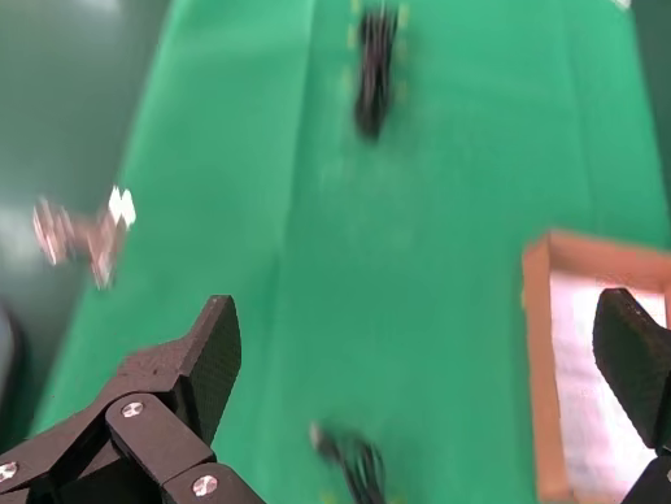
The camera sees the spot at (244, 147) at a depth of 58cm.
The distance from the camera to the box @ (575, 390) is 52cm.
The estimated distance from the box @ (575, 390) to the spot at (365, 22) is 49cm.
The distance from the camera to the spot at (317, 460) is 45cm.
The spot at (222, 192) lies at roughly 55cm from the camera.
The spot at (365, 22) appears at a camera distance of 70cm.
